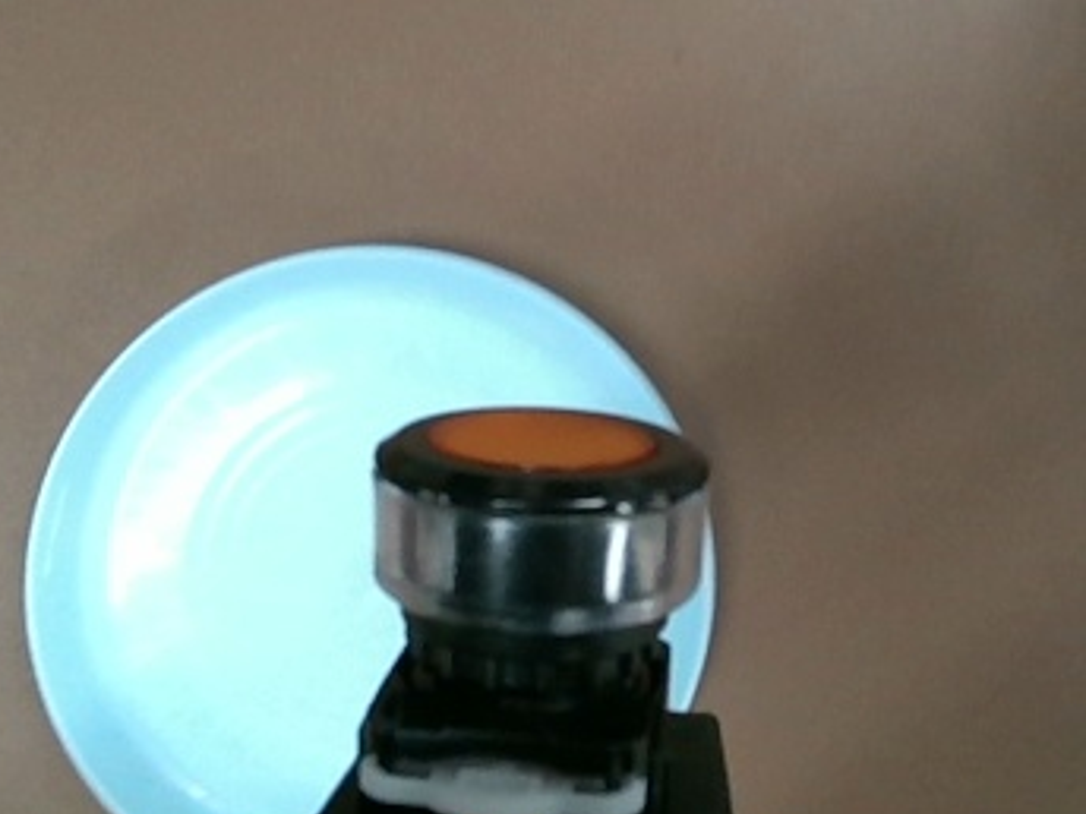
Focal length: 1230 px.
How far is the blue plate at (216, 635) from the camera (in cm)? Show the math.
Actual size ≈ 17.4 cm
Edge pixels: (68, 747), (506, 271)
Size in the image = √((506 - 68)² + (747 - 271)²) = 647 px
Distance from the camera = focal length × actual size / size in the image = 1230 × 17.4 / 647 = 33.1 cm
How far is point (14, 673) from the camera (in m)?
0.340
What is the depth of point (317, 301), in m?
0.333
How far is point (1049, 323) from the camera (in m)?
0.369
